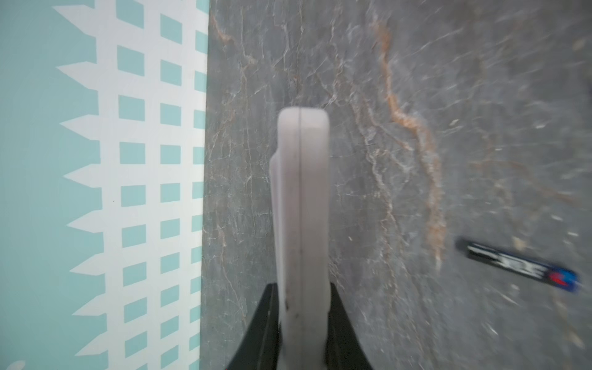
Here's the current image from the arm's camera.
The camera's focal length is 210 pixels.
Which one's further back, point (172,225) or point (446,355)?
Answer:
point (172,225)
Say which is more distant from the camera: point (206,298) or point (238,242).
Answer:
point (206,298)
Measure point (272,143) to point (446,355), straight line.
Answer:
~22.4 cm
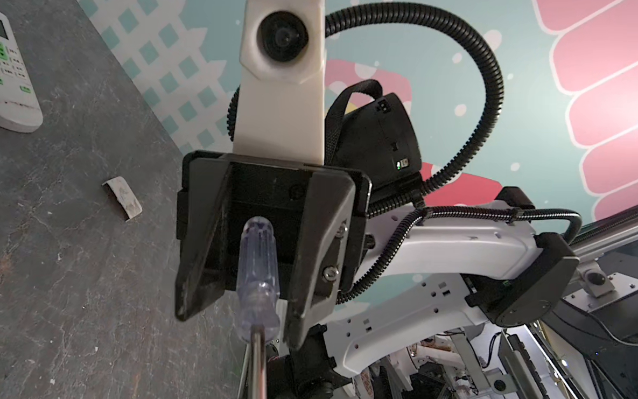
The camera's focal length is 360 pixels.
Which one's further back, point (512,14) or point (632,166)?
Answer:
point (632,166)
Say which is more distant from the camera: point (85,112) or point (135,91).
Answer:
point (135,91)
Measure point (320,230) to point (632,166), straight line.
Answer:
~83.4 cm
